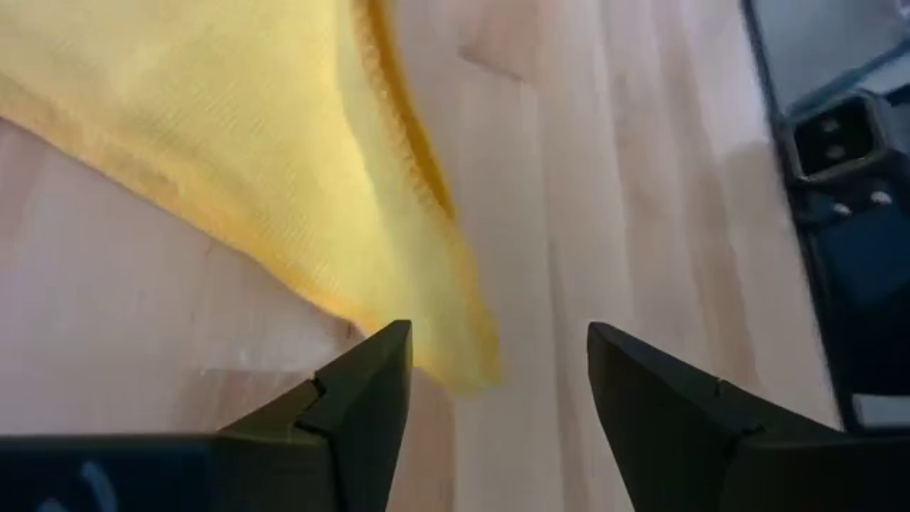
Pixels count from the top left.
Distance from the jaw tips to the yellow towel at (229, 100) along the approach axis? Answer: Roughly 6.9 cm ahead of the tips.
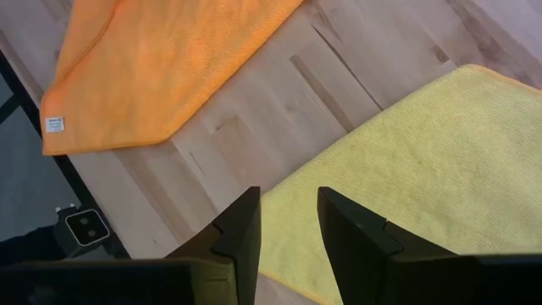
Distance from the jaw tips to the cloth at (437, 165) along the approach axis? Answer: Roughly 17.0 cm ahead of the tips.
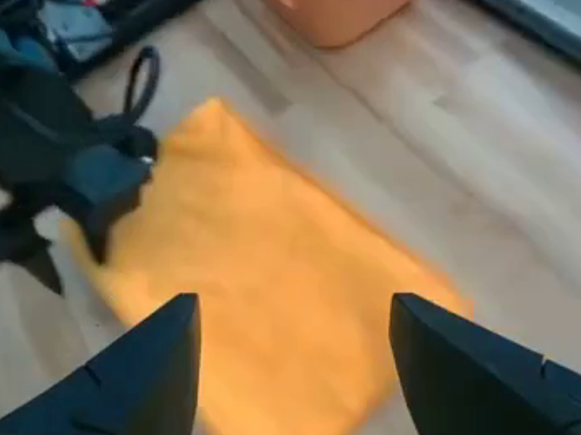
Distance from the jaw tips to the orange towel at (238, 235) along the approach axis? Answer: Roughly 32.4 cm ahead of the tips.
